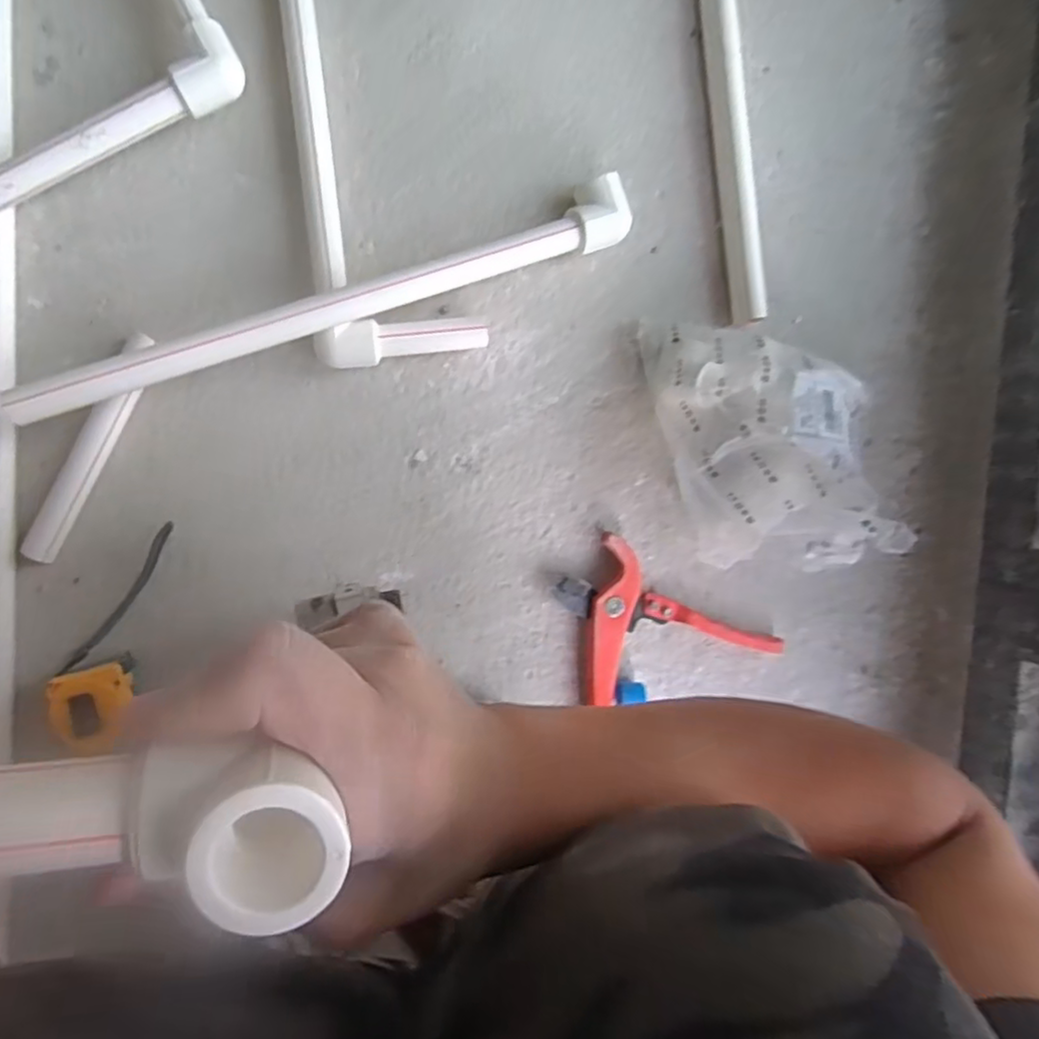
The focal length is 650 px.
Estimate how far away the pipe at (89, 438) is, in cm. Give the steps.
Opposite edges: (150, 336), (32, 562)
True size ≈ 19.9 cm
Apparent size = √((150 - 32)² + (562 - 336)²) = 255 px
Distance from the camera = focal length · true size / apparent size = 650 · 19.9 / 255 = 50.7 cm
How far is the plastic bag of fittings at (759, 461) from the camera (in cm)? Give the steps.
Opposite edges: (639, 326), (912, 547)
True size ≈ 27.1 cm
Apparent size = √((912 - 639)² + (547 - 326)²) = 351 px
Distance from the camera = focal length · true size / apparent size = 650 · 27.1 / 351 = 50.2 cm
